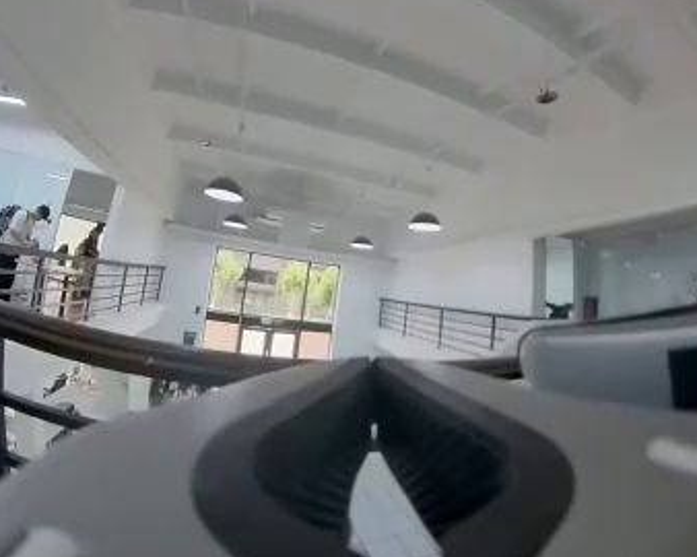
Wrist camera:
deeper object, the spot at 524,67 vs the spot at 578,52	The spot at 524,67.
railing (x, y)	89,339
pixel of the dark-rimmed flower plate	Not visible.
